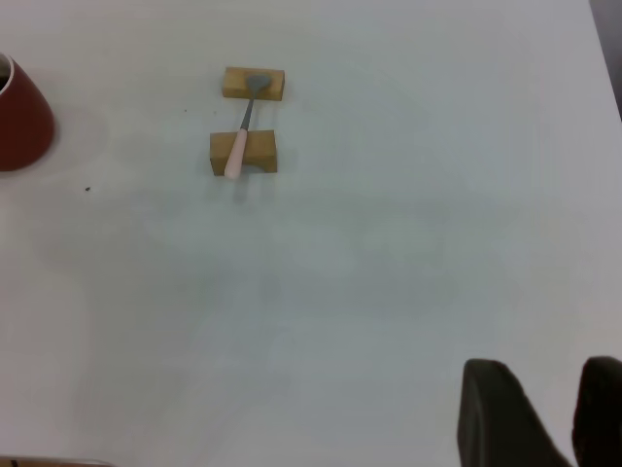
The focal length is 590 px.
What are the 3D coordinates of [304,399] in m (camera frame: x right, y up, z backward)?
(-0.001, -0.128, -0.470)

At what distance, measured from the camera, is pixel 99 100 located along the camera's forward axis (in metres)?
0.61

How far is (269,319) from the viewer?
50.2 cm

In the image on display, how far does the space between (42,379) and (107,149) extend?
228 mm

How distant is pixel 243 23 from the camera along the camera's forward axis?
67.1 centimetres

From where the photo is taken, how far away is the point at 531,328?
503mm

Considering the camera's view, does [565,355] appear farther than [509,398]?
Yes

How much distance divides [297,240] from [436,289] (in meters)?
0.13

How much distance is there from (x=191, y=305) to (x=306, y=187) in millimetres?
157

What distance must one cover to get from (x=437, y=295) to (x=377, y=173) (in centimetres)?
13.6

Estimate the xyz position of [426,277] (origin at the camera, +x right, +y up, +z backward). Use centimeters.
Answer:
(10.6, -3.5, -52.3)

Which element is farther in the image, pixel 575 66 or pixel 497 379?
pixel 575 66

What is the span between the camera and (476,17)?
0.68 m

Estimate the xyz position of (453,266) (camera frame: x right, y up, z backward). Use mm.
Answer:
(132, -25, -530)

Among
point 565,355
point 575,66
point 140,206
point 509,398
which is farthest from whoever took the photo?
point 575,66

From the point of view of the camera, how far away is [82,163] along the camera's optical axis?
1.884ft

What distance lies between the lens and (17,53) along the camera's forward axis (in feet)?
2.10

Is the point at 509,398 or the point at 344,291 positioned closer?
the point at 509,398

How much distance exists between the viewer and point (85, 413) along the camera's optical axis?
1.517ft

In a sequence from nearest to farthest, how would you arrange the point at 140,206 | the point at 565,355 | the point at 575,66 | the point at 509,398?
1. the point at 509,398
2. the point at 565,355
3. the point at 140,206
4. the point at 575,66

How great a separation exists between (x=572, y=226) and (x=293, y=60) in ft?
1.09

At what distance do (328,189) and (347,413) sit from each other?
8.30 inches

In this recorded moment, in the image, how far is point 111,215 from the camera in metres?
0.55
